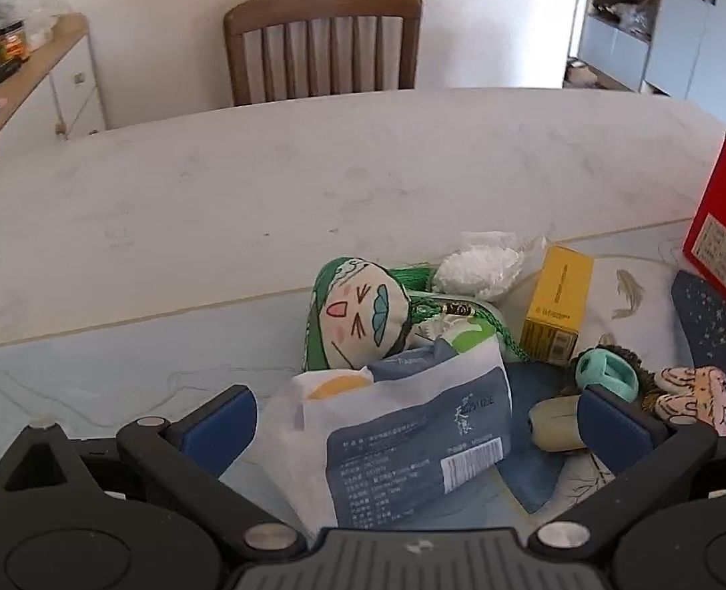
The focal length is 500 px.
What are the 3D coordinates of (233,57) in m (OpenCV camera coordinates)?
(-0.289, -0.500, 0.961)

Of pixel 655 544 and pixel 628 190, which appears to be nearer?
pixel 655 544

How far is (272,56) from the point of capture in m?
1.03

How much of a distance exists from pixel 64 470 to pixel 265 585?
0.05 meters

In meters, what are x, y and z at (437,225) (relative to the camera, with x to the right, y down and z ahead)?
(0.055, -0.051, 0.366)

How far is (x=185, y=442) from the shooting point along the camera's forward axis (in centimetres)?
10.5

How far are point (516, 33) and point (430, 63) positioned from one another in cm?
26.7

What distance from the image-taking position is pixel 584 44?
2.66 metres

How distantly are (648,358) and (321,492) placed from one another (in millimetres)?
212

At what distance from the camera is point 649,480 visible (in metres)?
0.07

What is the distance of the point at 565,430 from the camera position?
215 millimetres

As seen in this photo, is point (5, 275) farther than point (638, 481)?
Yes

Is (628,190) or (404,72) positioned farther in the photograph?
(404,72)

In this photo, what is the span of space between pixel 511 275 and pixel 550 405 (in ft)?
0.30

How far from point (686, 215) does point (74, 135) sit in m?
1.00

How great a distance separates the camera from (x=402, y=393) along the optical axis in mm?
193

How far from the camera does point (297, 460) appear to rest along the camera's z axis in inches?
7.10

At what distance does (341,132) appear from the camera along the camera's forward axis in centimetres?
47.5

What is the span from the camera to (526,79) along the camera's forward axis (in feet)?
4.29

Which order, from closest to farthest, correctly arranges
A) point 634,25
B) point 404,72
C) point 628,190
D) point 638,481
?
point 638,481 < point 628,190 < point 404,72 < point 634,25

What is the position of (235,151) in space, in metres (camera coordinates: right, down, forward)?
(-0.123, -0.134, 0.453)

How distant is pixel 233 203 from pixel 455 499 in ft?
0.93

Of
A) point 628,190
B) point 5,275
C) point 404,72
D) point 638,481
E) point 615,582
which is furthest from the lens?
point 404,72
